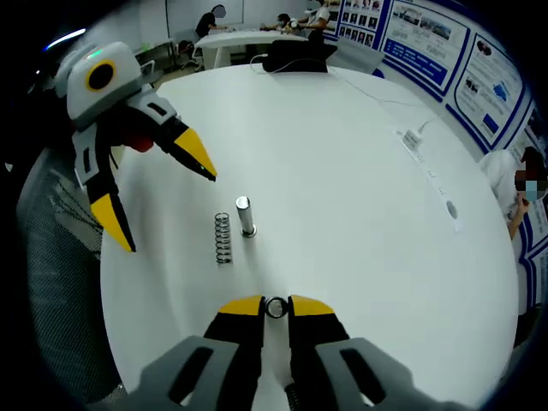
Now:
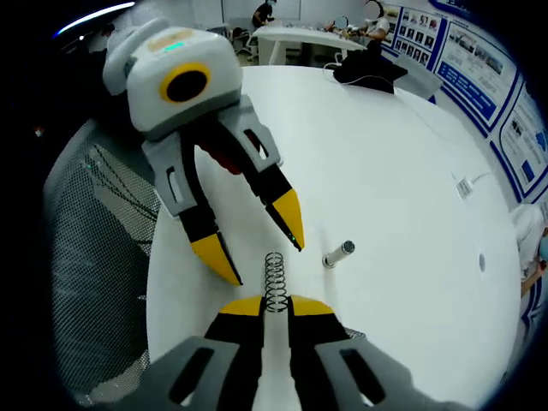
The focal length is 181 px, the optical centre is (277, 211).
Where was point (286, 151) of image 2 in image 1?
[209, 140]
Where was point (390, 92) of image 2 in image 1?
[324, 71]
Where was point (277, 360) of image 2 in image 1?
hidden
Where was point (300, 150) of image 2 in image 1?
[222, 136]
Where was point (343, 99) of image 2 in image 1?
[271, 85]
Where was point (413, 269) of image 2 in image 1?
[359, 223]
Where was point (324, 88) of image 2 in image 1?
[254, 80]
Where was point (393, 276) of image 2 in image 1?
[333, 234]
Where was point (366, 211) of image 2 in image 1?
[290, 175]
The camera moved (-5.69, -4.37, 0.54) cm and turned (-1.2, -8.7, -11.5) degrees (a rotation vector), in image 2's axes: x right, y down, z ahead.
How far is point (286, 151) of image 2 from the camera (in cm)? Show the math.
Match in image 1: (209, 140)
Lens distortion: too large to triangulate
Depth ≈ 26.2 cm
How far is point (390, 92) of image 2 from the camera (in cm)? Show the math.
Match in image 1: (324, 71)
Lens distortion: too large to triangulate
Depth ≈ 42.9 cm
